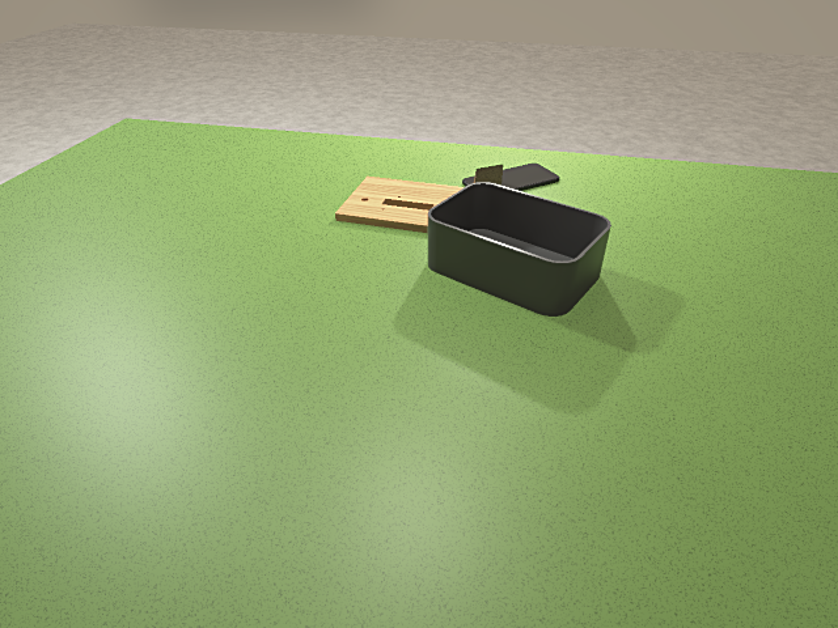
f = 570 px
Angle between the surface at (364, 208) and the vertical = 89 deg
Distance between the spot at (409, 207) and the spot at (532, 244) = 0.211 m
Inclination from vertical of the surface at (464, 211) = 0 deg
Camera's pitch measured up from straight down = 53 deg
